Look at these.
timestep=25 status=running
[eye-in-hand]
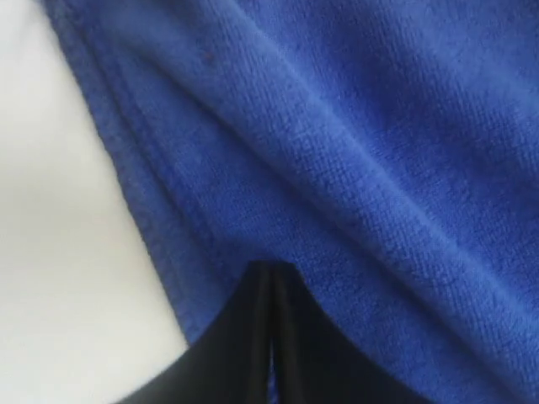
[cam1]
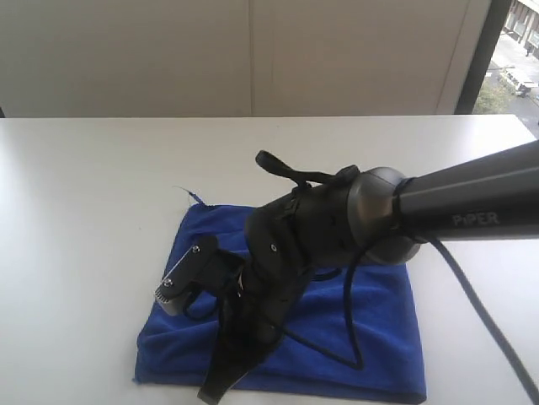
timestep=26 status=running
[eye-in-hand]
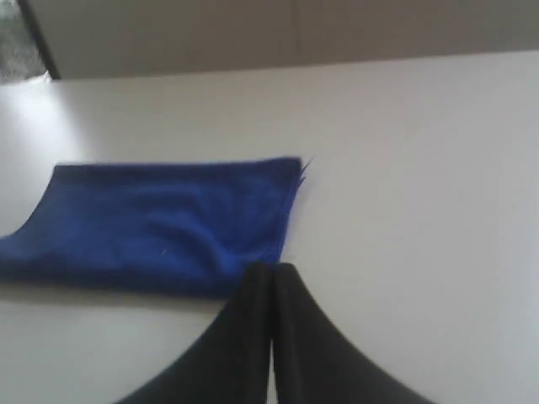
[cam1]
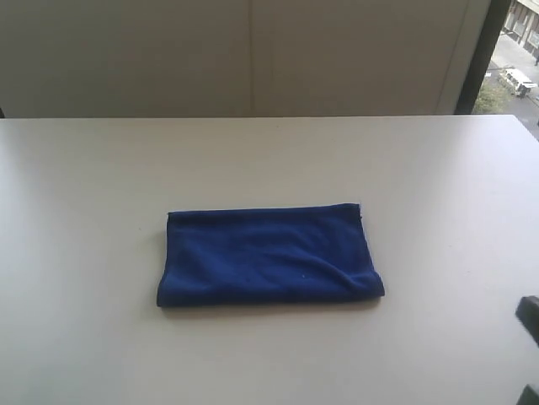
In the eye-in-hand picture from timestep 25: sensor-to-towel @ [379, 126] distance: 13 centimetres.
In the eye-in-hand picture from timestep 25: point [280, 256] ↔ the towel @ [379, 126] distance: 5 centimetres.
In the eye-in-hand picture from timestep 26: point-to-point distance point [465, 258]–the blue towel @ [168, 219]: 27 centimetres.
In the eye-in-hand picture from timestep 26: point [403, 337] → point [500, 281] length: 9 centimetres.
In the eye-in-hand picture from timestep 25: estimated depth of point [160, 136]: 13 centimetres.
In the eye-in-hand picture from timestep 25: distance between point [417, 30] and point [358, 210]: 6 centimetres.
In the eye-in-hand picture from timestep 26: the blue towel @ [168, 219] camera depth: 41 centimetres.
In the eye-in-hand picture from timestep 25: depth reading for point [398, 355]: 13 centimetres.
